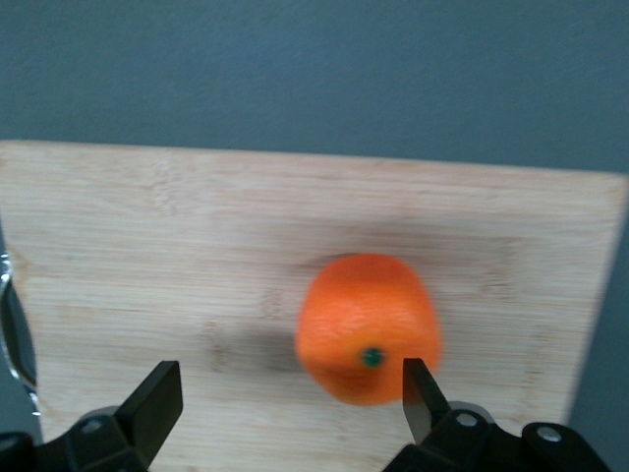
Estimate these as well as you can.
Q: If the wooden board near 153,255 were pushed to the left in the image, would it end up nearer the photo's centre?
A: no
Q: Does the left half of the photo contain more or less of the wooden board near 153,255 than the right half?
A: more
